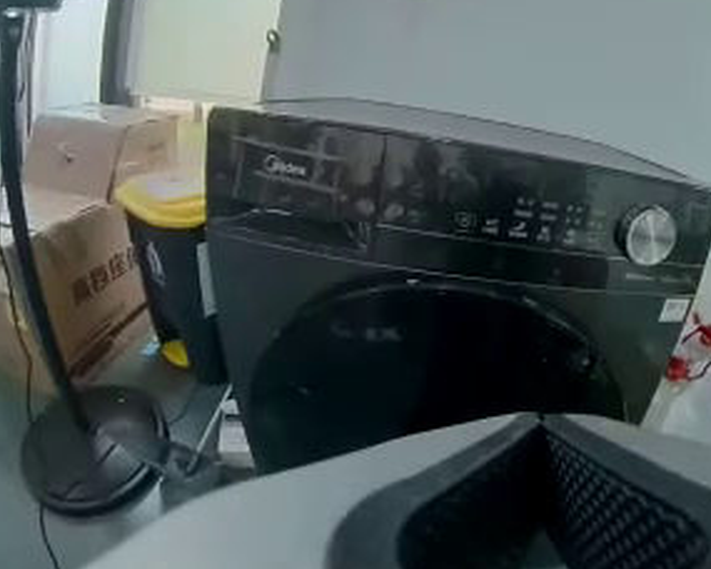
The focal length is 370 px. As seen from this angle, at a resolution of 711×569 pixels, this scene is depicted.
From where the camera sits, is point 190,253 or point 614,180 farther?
point 190,253

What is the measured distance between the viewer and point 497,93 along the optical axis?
90.9cm

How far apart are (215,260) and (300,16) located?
86.0cm

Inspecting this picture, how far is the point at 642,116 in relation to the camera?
79.6cm

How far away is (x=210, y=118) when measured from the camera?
0.410m

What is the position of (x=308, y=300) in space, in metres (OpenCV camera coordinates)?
(-0.054, 0.018, 0.457)

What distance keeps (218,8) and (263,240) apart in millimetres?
1355

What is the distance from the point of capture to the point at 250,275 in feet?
1.545

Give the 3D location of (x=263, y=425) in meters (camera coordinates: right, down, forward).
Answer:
(-0.144, 0.206, 0.595)

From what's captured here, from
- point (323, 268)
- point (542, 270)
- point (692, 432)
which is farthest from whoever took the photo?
point (692, 432)

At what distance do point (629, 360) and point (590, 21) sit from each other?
953 millimetres

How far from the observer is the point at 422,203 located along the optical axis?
0.361 m

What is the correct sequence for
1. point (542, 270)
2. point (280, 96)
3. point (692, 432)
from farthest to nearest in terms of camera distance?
point (280, 96)
point (692, 432)
point (542, 270)

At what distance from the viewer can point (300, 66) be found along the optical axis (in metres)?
1.032

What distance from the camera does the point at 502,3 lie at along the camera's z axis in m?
0.804

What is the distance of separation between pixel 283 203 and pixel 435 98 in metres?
0.750

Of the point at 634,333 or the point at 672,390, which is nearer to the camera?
the point at 634,333

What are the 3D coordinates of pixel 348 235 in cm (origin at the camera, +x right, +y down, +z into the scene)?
(-0.9, -4.9, 40.2)

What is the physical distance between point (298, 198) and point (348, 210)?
5.5 cm

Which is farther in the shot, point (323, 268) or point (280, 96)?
point (280, 96)

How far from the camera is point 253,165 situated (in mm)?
410

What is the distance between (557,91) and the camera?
2.797 feet

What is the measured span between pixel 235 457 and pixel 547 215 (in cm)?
92.8
